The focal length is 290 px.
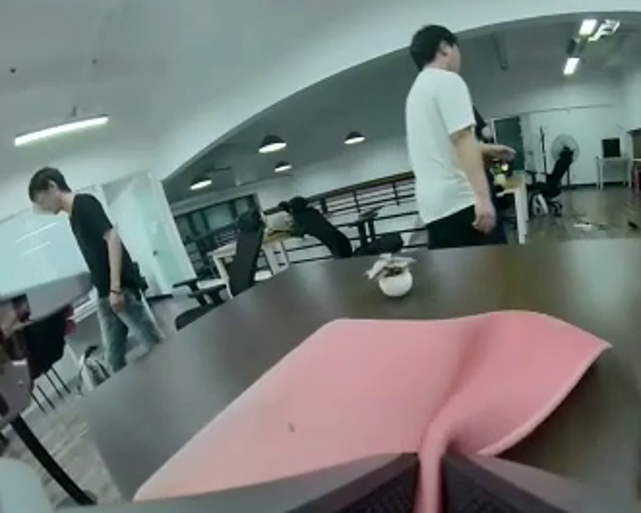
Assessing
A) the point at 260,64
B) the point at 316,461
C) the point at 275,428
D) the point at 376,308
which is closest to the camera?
the point at 316,461

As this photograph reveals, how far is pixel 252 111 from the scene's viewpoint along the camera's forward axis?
11.693ft

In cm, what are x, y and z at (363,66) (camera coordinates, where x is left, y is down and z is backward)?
(-29.8, -188.8, -273.3)

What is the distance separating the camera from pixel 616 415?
13.1 centimetres

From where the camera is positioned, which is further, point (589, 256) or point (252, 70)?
point (252, 70)

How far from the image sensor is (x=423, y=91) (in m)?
1.108

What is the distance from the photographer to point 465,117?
3.327 ft

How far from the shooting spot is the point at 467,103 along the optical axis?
1.024m

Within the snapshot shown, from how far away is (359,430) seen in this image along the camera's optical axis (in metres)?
0.250

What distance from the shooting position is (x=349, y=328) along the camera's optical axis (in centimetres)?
46.3

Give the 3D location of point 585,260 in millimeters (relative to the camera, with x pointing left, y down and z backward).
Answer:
(-489, -13, -397)

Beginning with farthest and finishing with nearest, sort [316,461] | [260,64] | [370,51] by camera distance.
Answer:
1. [260,64]
2. [370,51]
3. [316,461]

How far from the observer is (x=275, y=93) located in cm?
330.6

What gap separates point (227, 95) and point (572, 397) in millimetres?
4368

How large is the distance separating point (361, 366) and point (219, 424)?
19.2 centimetres

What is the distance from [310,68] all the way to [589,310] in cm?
340.4

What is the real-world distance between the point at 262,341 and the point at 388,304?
0.250 meters

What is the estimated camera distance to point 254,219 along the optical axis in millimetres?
2182

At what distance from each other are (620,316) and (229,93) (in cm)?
432.1

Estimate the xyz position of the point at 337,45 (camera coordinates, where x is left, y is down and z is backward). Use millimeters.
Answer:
(-32, -2081, -2708)

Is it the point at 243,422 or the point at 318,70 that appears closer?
the point at 243,422

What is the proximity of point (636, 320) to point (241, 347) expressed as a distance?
2.158ft

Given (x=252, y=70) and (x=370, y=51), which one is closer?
(x=370, y=51)
